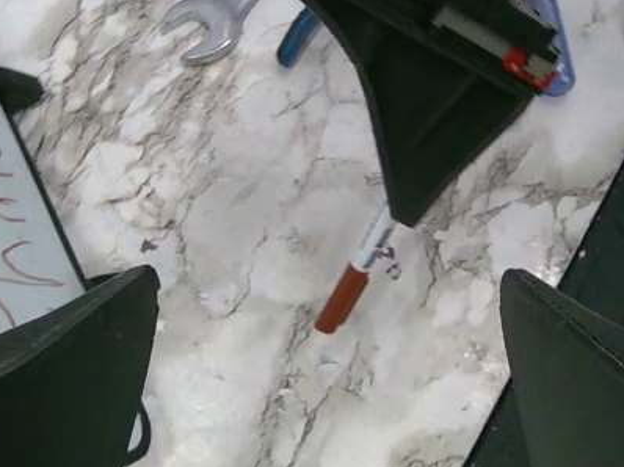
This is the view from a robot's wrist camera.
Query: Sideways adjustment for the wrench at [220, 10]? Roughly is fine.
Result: Left 8 cm
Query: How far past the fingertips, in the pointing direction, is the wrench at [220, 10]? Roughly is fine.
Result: 27 cm
